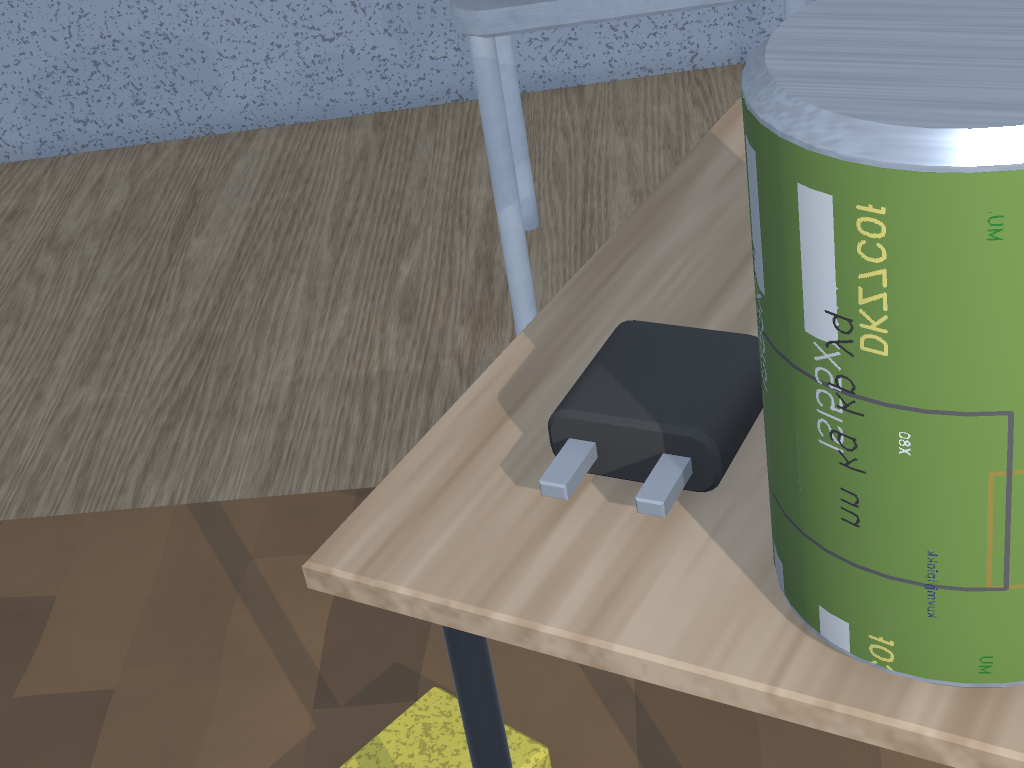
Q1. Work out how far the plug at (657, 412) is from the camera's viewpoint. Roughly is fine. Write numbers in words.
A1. one foot

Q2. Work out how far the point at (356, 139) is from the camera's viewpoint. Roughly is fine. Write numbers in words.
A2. nine feet

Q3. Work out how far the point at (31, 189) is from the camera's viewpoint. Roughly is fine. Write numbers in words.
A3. nine feet

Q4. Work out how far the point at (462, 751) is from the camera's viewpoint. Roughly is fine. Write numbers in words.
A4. two feet

